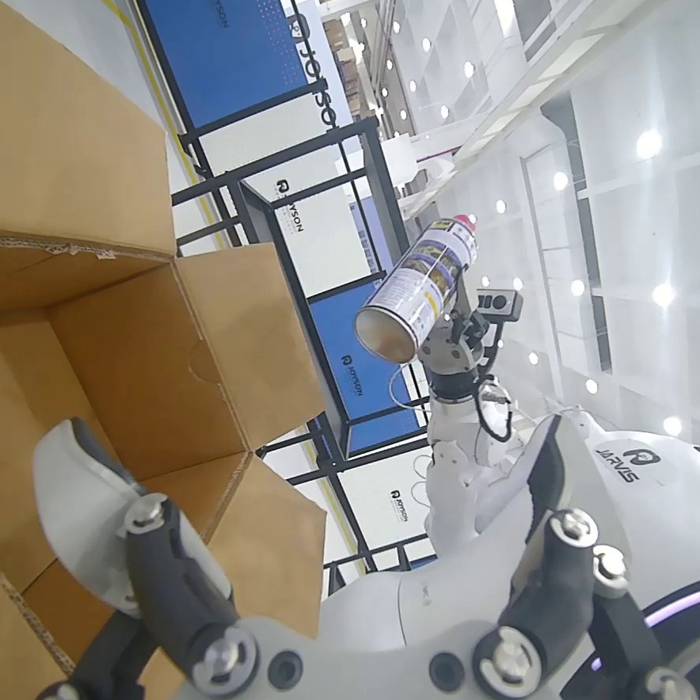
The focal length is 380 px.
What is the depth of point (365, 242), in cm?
293.4
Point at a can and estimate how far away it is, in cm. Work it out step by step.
Pixel: (404, 308)
Opposite edges: (395, 268), (449, 305)
Size in pixels = √((449 - 395)² + (305 - 268)²) = 65 px
Actual size ≈ 6.3 cm
Depth = focal length × actual size / size in pixels = 380 × 6.3 / 65 = 36.8 cm
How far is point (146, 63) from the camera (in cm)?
240.0
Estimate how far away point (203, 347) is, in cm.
41.6
